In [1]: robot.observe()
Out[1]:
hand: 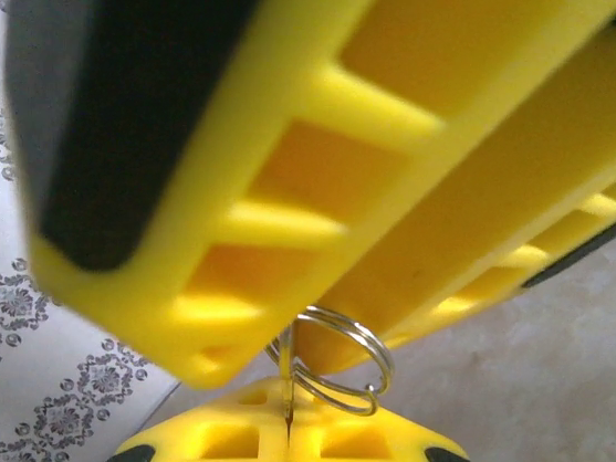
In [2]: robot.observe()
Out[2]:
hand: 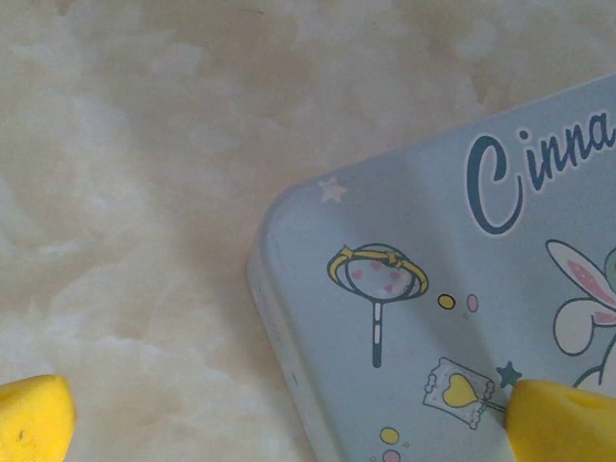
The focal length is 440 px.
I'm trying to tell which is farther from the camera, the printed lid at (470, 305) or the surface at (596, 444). the printed lid at (470, 305)
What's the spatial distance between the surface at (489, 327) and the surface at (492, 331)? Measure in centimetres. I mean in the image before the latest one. 0.5 cm
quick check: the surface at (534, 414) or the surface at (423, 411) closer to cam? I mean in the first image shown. the surface at (534, 414)
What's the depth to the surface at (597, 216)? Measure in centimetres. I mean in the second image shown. 10.9 cm
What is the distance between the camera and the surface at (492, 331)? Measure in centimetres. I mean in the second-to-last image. 31.4 cm
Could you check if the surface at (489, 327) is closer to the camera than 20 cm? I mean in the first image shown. no
